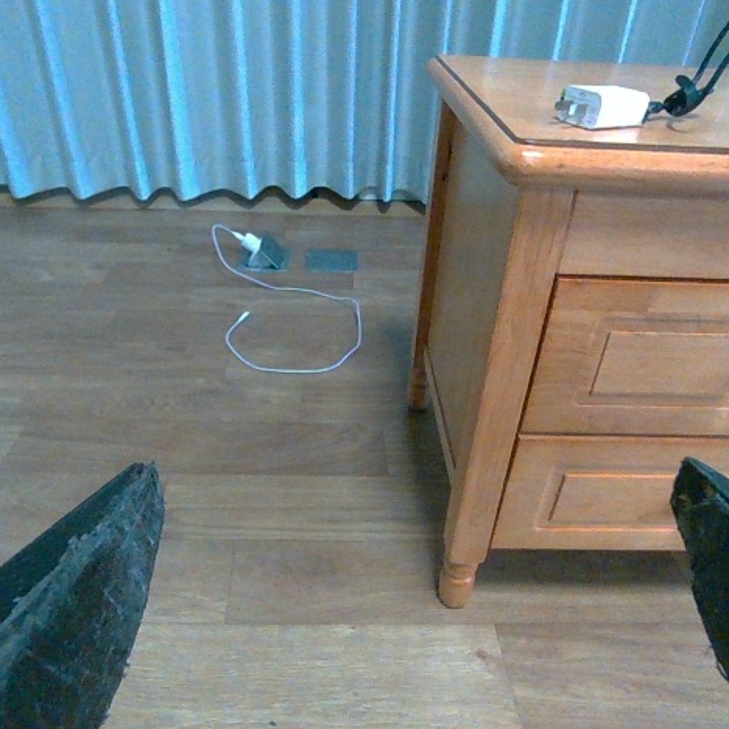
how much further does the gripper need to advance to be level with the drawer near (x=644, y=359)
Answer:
Looks like 0.343 meters.
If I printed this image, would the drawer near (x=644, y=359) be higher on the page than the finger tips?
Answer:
Yes.
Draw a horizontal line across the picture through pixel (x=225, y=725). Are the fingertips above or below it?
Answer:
The fingertips appear above pixel (x=225, y=725) in the picture.
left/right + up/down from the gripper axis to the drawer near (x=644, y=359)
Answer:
Move the gripper 0.224 meters to the right and 0.169 meters down.
